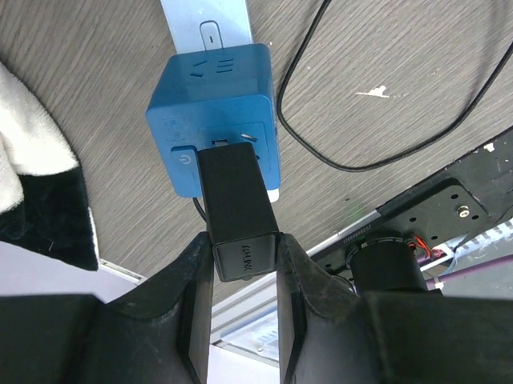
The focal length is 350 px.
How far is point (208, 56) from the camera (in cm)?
18.7
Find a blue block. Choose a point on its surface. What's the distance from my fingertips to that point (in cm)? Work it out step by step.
Where the fingertips would meet: at (242, 235), depth ≈ 14.9 cm
Blue block: at (212, 103), depth ≈ 15.3 cm
Ahead = object depth − fingertip depth = 15.3 − 14.9 = 0.4 cm
Right of the fingertips ≈ -1.4 cm
Down from the fingertips ≈ -5.8 cm
Total distance = √(ahead² + right² + down²) = √(0.4² + (-1.4)² + (-5.8)²) = 6.0 cm
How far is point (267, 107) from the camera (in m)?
0.155
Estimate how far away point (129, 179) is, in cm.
30.0
